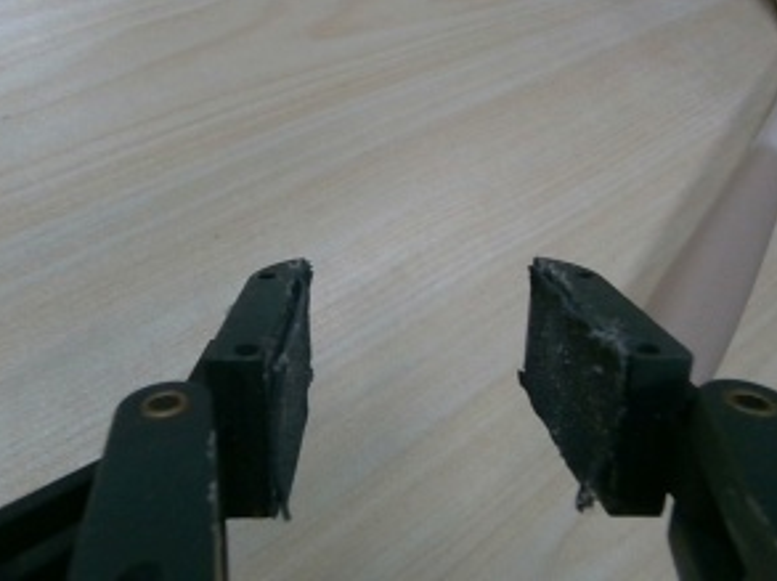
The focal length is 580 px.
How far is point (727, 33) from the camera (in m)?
0.272
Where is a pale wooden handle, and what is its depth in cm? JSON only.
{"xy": [698, 298], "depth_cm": 18.4}
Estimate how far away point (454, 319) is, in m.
0.161
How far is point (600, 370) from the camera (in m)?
0.076
